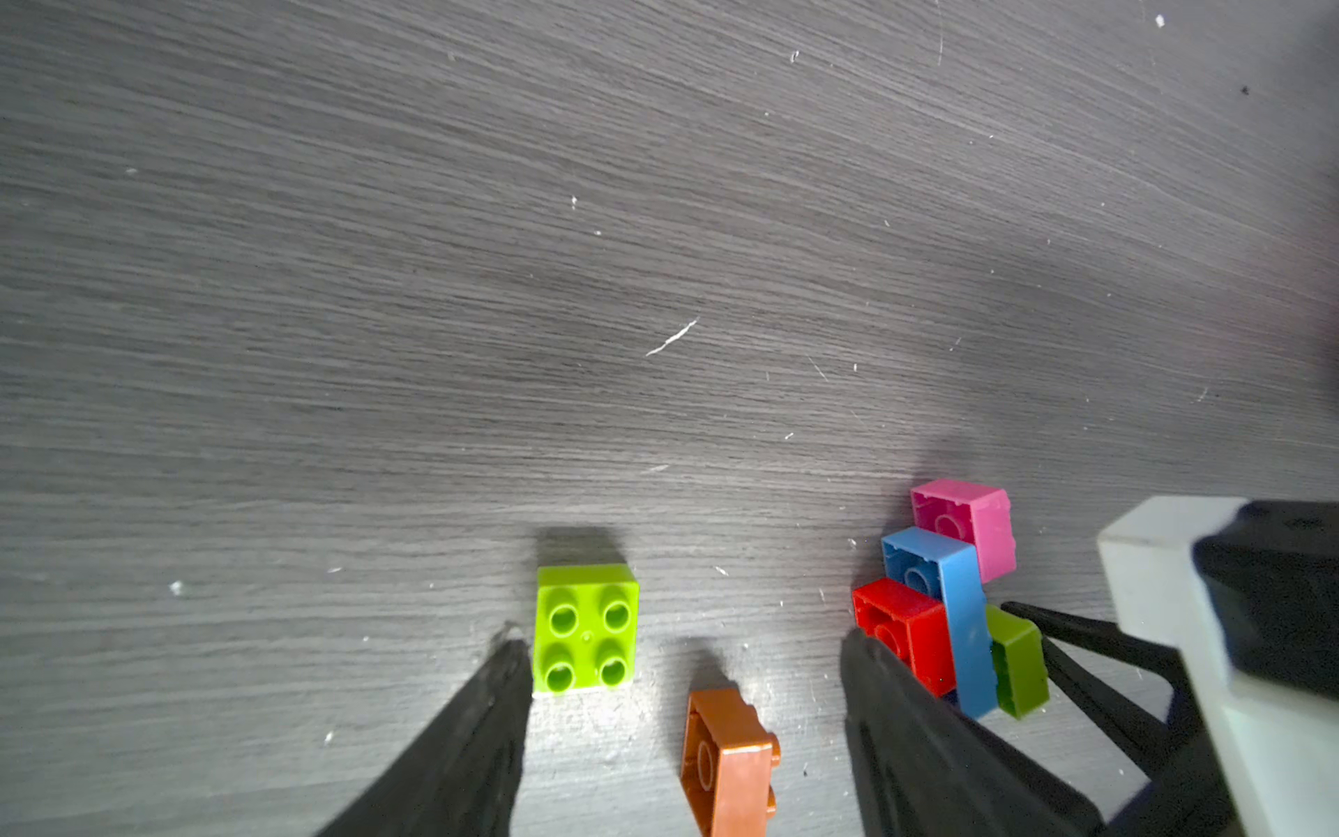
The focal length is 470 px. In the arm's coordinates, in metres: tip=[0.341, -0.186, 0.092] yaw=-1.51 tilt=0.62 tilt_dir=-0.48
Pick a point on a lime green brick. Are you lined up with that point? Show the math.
Lime green brick: pixel (587, 629)
Where the gripper would land, going straight down: (620, 590)
Offset right in the image ≈ -0.010 m
Offset up in the image ≈ -0.009 m
Image right, in the arm's axes = (cos(yaw), sin(yaw)) = (cos(-1.51), sin(-1.51)) = (0.061, -0.998)
Image up, in the arm's axes = (-sin(yaw), cos(yaw)) = (0.998, 0.061)
Move = offset right · image right + offset up · image up = -0.010 · (0.061, -0.998) + (-0.009) · (0.998, 0.061) = (-0.010, 0.009) m
Goal = tip + move = (0.341, -0.186) + (-0.010, 0.009) = (0.331, -0.177) m
Length of the move = √((-0.010)² + 0.009²) = 0.013 m
Lined up (within 0.02 m)? 0.013 < 0.02, so yes
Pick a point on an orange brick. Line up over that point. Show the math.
Orange brick: pixel (727, 769)
Where the gripper would land, going straight down: (620, 590)
Offset right in the image ≈ 0.032 m
Offset up in the image ≈ -0.052 m
Image right, in the arm's axes = (cos(yaw), sin(yaw)) = (cos(-1.51), sin(-1.51)) = (0.061, -0.998)
Image up, in the arm's axes = (-sin(yaw), cos(yaw)) = (0.998, 0.061)
Move = offset right · image right + offset up · image up = 0.032 · (0.061, -0.998) + (-0.052) · (0.998, 0.061) = (-0.050, -0.035) m
Goal = tip + move = (0.341, -0.186) + (-0.050, -0.035) = (0.291, -0.221) m
Length of the move = √((-0.050)² + (-0.035)²) = 0.061 m
Lined up before the move (within 0.02 m)? 0.061 ≥ 0.02, so no
